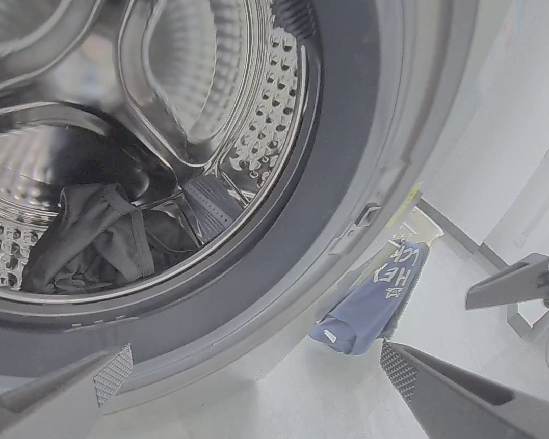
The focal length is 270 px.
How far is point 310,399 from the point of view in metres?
0.523

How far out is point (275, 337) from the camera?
11.69 inches

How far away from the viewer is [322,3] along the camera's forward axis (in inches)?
4.10

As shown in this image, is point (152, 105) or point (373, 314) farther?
point (373, 314)

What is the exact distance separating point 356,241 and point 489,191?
2.133 meters

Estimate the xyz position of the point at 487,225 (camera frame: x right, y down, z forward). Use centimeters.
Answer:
(164.0, 5.0, 174.3)

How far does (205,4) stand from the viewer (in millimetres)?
279

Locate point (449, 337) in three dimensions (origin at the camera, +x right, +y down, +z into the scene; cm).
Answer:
(71.1, 47.4, 91.2)

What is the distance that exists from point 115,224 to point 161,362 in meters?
0.137

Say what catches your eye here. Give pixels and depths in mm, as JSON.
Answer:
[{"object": "dark garment", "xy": [99, 237], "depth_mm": 221}, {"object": "steel drum", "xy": [68, 29], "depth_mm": 190}]

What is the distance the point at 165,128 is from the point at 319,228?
11.41 inches

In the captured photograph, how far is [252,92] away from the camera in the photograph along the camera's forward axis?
37.8 cm

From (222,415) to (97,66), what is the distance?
59.0 centimetres

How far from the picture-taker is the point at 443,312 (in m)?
1.039

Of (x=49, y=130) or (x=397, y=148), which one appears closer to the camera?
(x=397, y=148)

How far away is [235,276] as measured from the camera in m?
0.231

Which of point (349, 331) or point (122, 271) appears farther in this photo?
point (349, 331)

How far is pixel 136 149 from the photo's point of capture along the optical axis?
0.351 meters
